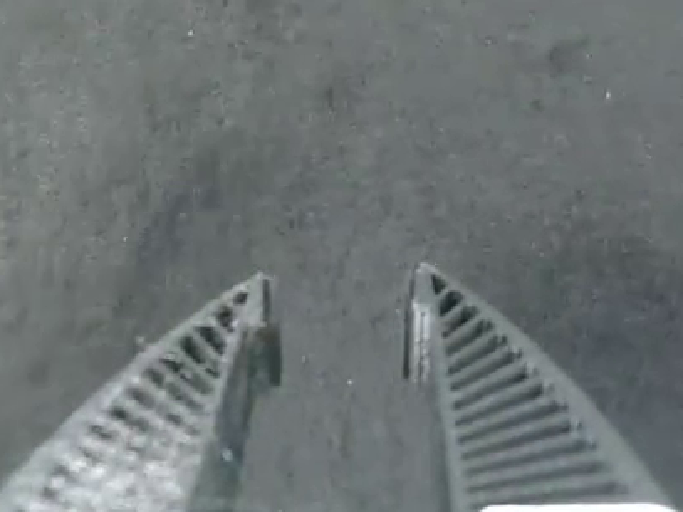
Determine whether the point at <584, 131> is located at a distance greater than 8.9 cm from the camera. (Y/N) -> Y
What distance is the point at <383, 472> from the camera at? No need to be exact. Reply in plain English. -> Approximately 18 cm.
For this image, determine the depth of the point at <83, 457>. No need to be exact. Reply in plain English. -> About 9 cm.
Checking: how far is the point at <291, 287> from my camera right now? No need to be exact. Reply in plain English. -> About 20 cm.
Tell me how far it is between the point at <423, 93> and the point at <180, 197>. No need to be exact. Reply in plain English. -> Estimated: 7 cm.
what depth is the point at <180, 197> at
No need to be exact. Reply in plain English. -> Approximately 21 cm.
If I'm looking through this camera, how far away is the point at <284, 405>? No need to be exact. Reply in plain English. -> 19 cm, roughly.
